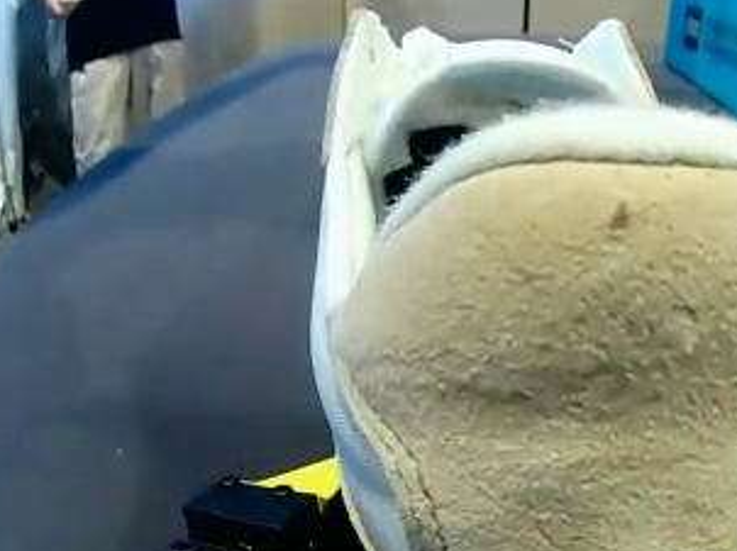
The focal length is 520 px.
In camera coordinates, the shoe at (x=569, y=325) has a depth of 50 millimetres.
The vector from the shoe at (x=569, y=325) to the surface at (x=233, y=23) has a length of 2239 millimetres.
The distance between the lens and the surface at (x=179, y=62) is 1306 millimetres.
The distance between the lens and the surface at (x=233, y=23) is 1932 millimetres.
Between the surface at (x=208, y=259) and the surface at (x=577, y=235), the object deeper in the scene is the surface at (x=208, y=259).
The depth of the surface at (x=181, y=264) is 273 millimetres.
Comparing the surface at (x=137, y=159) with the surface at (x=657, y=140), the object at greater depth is the surface at (x=137, y=159).
